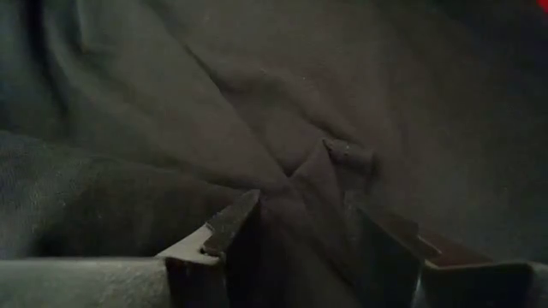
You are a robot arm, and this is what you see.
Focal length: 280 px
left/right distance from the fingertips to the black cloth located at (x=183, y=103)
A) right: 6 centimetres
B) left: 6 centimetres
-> B)
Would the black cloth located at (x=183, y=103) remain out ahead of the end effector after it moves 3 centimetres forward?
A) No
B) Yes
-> B)
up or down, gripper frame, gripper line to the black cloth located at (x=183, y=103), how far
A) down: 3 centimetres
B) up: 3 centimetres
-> B)
